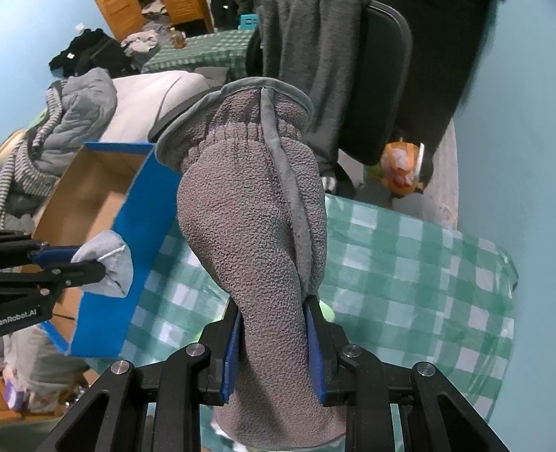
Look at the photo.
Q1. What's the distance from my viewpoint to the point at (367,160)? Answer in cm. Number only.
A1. 51.1

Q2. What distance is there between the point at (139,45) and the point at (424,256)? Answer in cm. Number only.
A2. 229.9

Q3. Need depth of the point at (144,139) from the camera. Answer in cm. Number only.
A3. 93.3

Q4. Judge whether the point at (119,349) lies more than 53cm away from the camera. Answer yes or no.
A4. no

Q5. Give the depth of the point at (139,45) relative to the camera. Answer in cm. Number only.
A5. 141.7

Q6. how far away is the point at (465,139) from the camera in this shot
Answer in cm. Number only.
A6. 62.3

